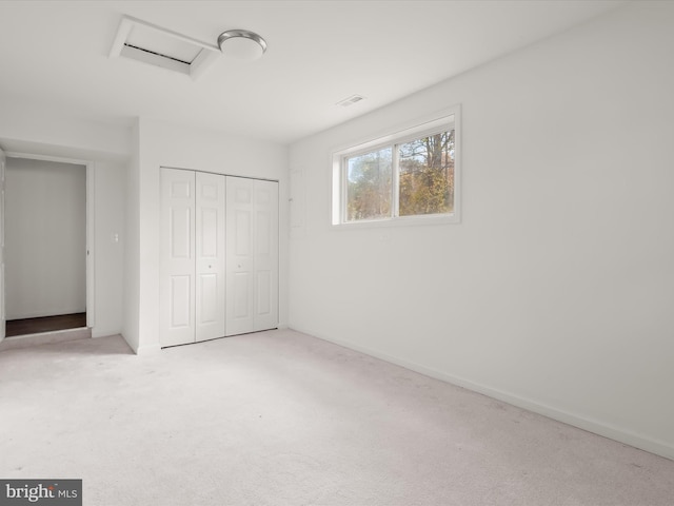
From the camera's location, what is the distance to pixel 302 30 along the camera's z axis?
247cm

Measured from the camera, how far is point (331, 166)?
447 cm

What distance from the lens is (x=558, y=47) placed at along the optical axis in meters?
2.51

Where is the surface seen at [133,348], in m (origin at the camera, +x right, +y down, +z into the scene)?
(-2.27, 1.06, 4.18)

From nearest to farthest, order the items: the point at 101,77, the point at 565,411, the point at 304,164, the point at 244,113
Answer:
1. the point at 565,411
2. the point at 101,77
3. the point at 244,113
4. the point at 304,164

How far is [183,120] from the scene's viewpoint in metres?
4.16

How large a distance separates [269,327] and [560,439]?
366cm

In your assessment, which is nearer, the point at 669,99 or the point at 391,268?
the point at 669,99

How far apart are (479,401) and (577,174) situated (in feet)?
5.70

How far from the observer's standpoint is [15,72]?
304cm

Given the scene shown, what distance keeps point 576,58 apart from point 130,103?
3798 mm

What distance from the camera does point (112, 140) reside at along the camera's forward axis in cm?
429

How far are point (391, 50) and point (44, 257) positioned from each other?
5.68 meters

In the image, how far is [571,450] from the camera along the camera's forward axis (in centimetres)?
214

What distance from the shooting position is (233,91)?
341cm

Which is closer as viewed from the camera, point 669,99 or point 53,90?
point 669,99

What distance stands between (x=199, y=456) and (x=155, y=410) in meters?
0.78

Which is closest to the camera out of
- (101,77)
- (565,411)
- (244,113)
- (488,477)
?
(488,477)

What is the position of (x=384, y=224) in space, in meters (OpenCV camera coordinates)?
(0.49, -0.29, 3.81)

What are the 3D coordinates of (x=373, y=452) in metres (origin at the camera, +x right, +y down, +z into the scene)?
(0.20, 1.12, 2.11)

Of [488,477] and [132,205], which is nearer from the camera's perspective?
[488,477]

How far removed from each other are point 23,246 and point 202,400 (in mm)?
4462

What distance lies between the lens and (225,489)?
1783mm
